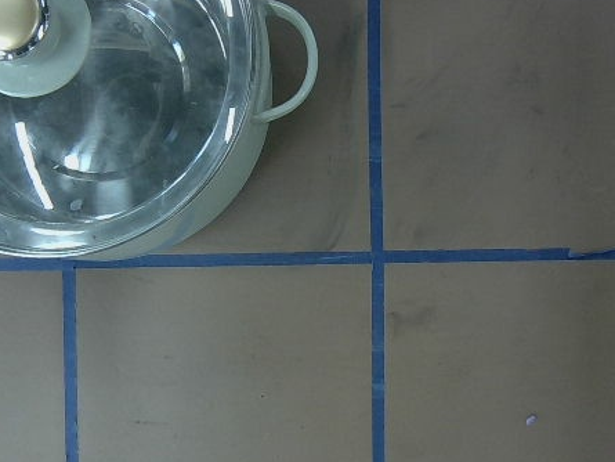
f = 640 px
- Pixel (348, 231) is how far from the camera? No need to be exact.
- Approximately 50 centimeters
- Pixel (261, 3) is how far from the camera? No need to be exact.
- Approximately 38 centimeters
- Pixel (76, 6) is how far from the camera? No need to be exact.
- Approximately 34 centimeters
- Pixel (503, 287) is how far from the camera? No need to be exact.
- Approximately 50 centimeters
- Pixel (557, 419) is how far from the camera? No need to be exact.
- Approximately 50 centimeters
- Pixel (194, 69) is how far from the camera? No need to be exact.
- Approximately 45 centimeters
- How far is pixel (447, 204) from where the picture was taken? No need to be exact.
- Approximately 50 centimeters
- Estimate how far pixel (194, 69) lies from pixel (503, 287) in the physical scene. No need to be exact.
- Approximately 29 centimeters
